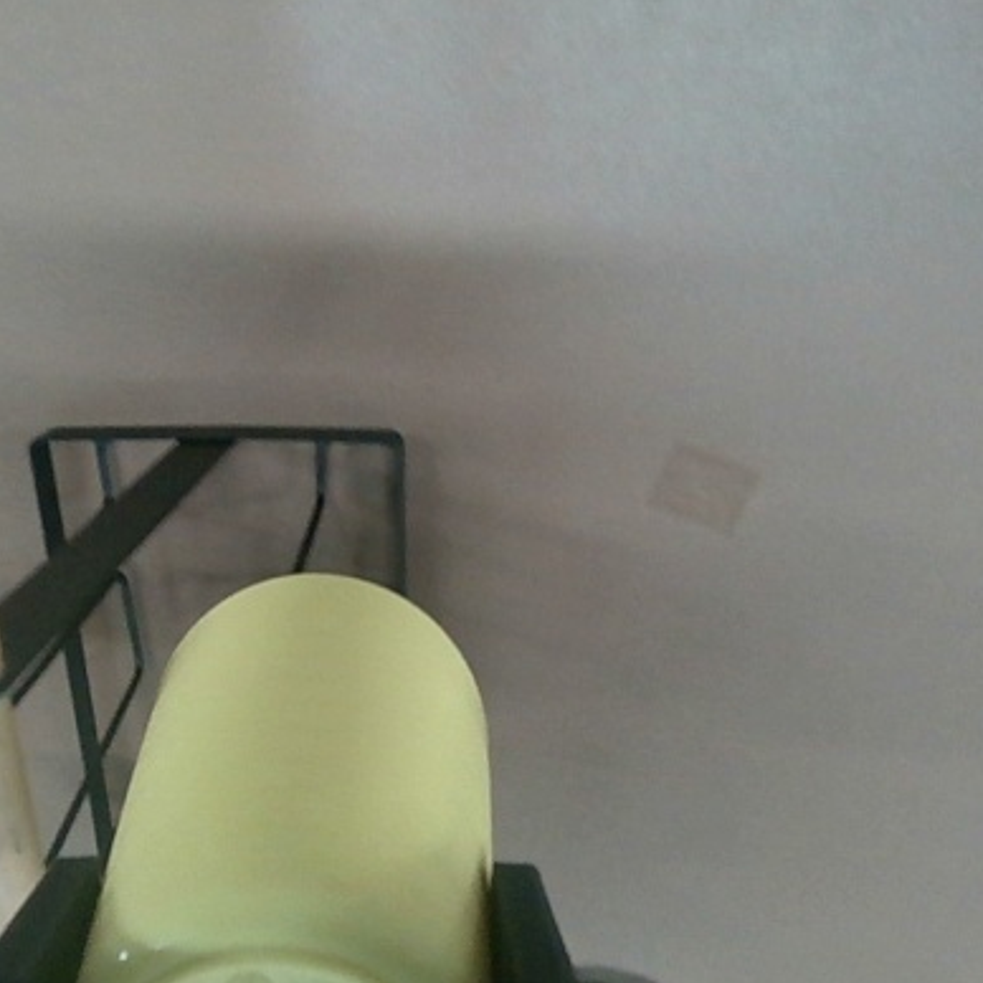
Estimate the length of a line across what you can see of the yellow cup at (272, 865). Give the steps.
Real size ~ 5.6 cm
Edge pixels: (107, 865), (487, 865)
Size in the image = 487 - 107 = 380 px
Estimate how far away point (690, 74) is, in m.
0.276
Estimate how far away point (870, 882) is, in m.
0.368
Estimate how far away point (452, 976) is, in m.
0.125
